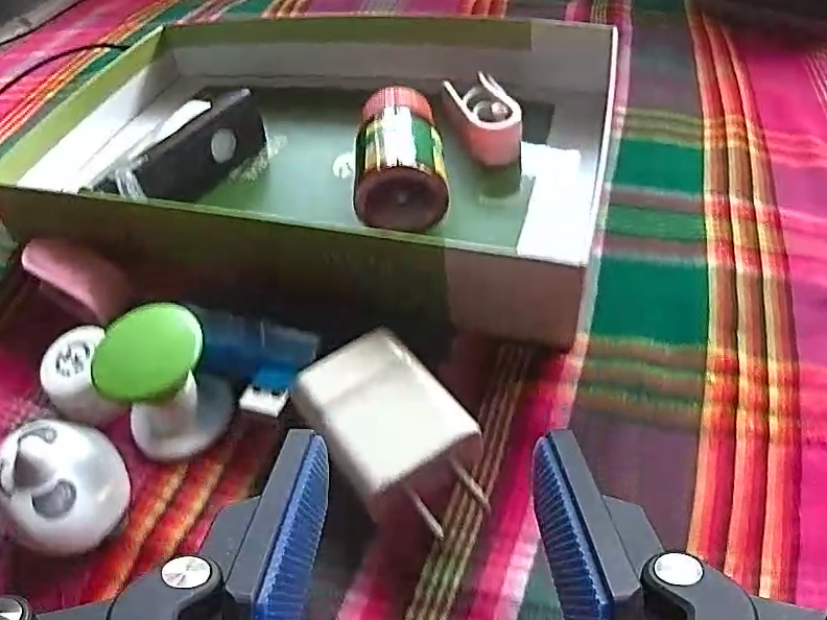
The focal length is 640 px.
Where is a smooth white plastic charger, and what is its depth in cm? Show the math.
Location: (387, 411)
Endpoints: (333, 352), (443, 493)
Size in pixels = sqrt((443 - 333)**2 + (493 - 352)**2) = 179 px
Actual size ~ 4.6 cm
Depth = focal length * actual size / size in pixels = 640 * 4.6 / 179 = 16.4 cm
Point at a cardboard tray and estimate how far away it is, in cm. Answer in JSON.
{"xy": [534, 265], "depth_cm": 16.4}
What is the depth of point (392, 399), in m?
0.155
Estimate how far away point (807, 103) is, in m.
0.274
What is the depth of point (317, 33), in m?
0.295
